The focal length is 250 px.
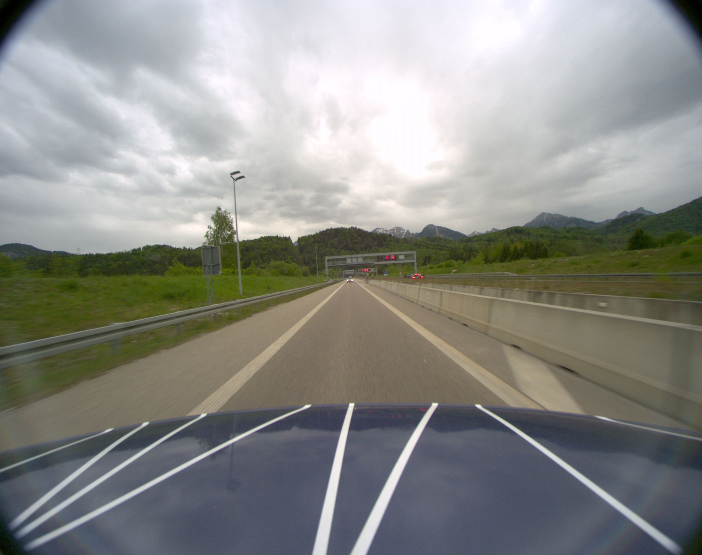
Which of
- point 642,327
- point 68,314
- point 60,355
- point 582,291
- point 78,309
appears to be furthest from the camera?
point 78,309

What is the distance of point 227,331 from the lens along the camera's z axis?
8.44m

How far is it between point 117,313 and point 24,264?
744cm

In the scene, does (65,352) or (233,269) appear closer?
(65,352)

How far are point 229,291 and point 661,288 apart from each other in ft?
73.5

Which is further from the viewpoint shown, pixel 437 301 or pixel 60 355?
pixel 437 301

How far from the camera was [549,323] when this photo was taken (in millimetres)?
4069

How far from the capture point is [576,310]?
6.91 meters

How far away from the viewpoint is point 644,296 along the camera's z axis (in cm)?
593

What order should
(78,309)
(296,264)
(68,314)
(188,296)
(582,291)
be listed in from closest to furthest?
1. (582,291)
2. (68,314)
3. (78,309)
4. (188,296)
5. (296,264)

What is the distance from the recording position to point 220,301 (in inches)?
689

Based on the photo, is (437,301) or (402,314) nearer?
(437,301)

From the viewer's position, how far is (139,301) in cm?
1268

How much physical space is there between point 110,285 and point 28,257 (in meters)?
3.89

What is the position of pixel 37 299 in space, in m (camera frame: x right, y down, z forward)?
(-12.24, 0.72, 9.57)

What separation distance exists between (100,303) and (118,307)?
0.75 meters

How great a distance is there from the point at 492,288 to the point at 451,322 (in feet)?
17.2

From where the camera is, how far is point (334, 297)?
20235mm

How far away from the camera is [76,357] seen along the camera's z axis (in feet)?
14.4

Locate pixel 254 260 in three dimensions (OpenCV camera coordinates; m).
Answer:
(-18.59, -3.82, 46.85)

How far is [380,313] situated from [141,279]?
16.0m

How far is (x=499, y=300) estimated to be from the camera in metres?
10.5

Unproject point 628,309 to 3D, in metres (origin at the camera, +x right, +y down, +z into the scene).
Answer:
(6.28, 0.65, 5.61)
